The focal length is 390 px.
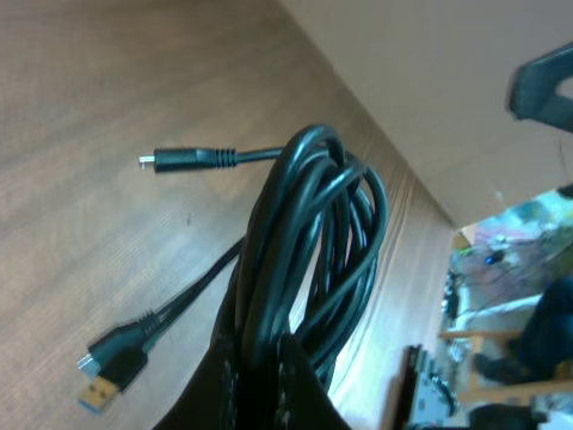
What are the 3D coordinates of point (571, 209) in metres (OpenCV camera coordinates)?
(1.533, -0.029, 2.196)

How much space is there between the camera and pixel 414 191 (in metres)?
0.822

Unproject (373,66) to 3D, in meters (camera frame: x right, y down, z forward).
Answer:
(0.168, -0.292, 0.775)

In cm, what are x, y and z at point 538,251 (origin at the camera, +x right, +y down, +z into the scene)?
(146.7, 21.3, 235.8)

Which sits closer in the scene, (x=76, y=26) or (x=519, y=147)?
(x=76, y=26)

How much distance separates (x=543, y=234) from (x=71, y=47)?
2.575 m

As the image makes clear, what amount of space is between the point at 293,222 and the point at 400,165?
765 millimetres

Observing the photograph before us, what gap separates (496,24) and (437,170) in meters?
0.282

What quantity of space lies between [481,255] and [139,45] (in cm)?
255.5

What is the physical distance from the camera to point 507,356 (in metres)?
1.819

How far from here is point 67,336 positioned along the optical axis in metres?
0.290

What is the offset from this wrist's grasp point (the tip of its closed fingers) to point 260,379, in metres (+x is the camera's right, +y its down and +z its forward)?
(0.002, 0.004, -0.005)

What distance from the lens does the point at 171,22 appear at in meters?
0.526

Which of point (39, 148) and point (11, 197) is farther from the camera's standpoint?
point (39, 148)

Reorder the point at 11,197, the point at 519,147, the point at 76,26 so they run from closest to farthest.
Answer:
the point at 11,197 → the point at 76,26 → the point at 519,147

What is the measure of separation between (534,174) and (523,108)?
28.79 inches

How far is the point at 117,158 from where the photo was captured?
1.256 ft

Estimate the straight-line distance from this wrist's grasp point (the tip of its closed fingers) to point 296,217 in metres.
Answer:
0.036

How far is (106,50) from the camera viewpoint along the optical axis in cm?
43.0

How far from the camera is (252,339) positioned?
0.296ft

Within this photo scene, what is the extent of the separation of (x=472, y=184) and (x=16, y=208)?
797mm

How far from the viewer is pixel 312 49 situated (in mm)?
774

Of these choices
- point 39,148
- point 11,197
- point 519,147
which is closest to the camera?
point 11,197

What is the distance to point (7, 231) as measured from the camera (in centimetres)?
29.0

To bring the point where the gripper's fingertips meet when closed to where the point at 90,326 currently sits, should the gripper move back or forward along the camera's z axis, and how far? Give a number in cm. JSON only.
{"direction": "forward", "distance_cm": 20.9}

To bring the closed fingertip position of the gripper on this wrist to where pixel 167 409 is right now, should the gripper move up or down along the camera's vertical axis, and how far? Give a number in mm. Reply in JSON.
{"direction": "down", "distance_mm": 131}

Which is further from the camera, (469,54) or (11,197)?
(469,54)
